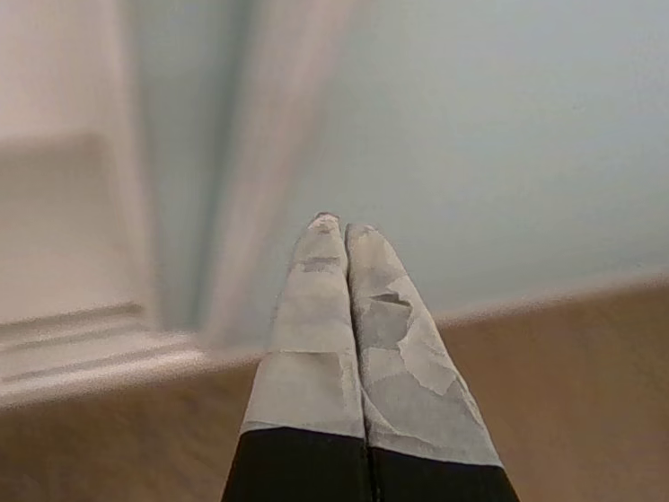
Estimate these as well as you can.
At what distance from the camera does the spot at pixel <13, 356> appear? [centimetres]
It's about 77.6 cm away.

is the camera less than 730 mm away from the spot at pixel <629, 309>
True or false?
False

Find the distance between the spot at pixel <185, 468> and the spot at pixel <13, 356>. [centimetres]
I get 30.4 cm.

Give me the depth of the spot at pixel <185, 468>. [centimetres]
Somewhere near 85.9 cm.

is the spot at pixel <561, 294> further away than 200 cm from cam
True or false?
False

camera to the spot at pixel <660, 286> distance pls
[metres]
The spot at pixel <660, 286> sits about 1.260 m away.

